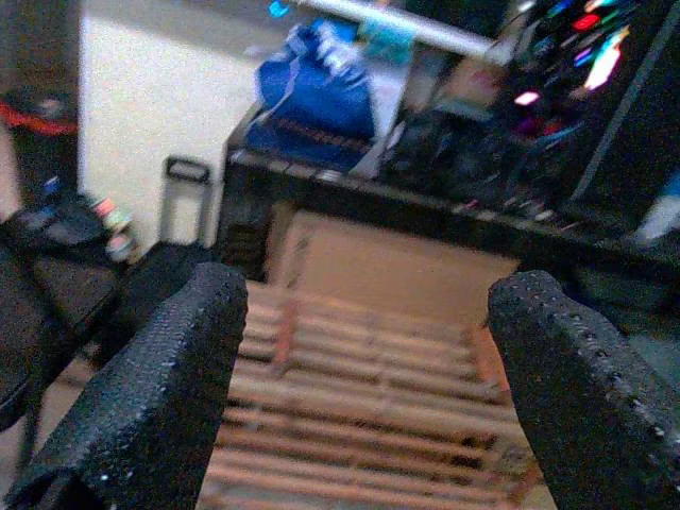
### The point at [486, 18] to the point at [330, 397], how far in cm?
92 cm.

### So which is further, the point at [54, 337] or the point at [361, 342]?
The point at [361, 342].

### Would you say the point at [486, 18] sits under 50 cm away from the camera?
No.

